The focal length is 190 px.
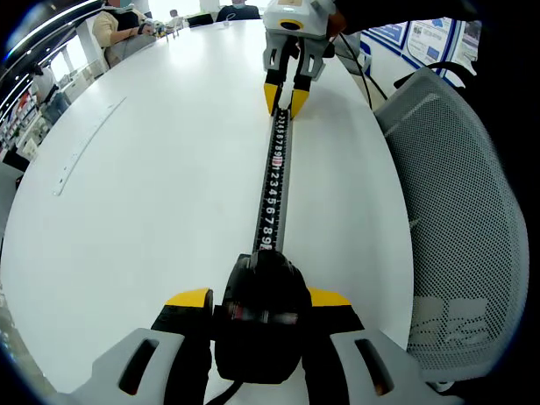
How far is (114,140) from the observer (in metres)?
0.240

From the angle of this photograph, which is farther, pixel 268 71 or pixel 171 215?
pixel 268 71

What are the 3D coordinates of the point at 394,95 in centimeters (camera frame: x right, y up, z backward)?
(24.0, 20.5, -25.0)

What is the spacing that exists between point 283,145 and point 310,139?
1.77 inches

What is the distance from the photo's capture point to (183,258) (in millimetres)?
163

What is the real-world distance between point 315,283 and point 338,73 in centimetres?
50.6

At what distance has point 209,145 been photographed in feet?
0.758

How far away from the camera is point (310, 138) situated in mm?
247

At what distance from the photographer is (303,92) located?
22.3 centimetres

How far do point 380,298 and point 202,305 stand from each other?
0.581 ft

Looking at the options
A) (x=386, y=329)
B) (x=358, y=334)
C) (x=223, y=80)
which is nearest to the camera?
(x=358, y=334)

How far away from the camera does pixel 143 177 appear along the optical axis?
0.203 metres

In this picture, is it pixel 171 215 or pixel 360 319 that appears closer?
pixel 360 319

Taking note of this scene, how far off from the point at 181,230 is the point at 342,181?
0.193m

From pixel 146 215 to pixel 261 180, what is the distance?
0.464 feet

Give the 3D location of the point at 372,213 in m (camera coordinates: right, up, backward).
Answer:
(0.123, -0.013, -0.199)

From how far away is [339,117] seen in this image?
0.279 metres

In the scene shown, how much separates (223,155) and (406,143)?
31.5 centimetres

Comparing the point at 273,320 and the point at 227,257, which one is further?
the point at 227,257

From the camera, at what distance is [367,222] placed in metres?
0.193

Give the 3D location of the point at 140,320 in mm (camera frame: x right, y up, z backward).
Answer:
(-131, -121, -126)

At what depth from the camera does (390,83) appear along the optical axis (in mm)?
1630

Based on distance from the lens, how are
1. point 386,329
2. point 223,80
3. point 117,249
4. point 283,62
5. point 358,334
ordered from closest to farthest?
1. point 358,334
2. point 386,329
3. point 117,249
4. point 283,62
5. point 223,80
